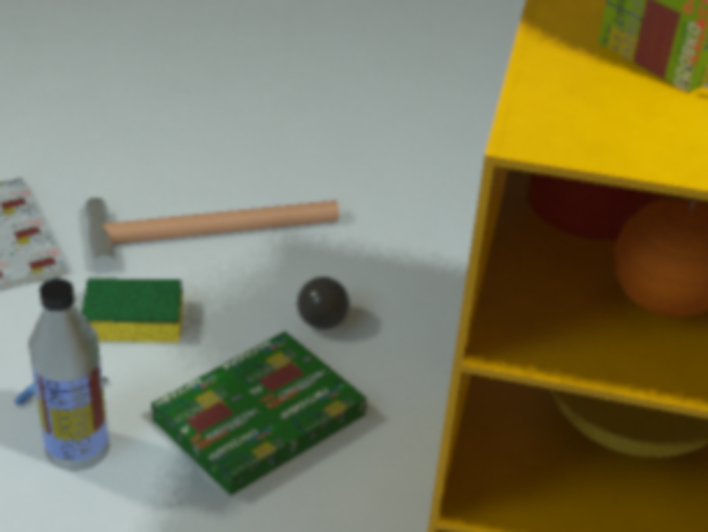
the sponge located at (x=135, y=310) depth value:
1.33 m
Distance (the hammer located at (x=191, y=226), the sponge located at (x=135, y=310)):
0.17 m
range delta the surface at (x=219, y=31) minus the hammer located at (x=191, y=226):
0.39 m
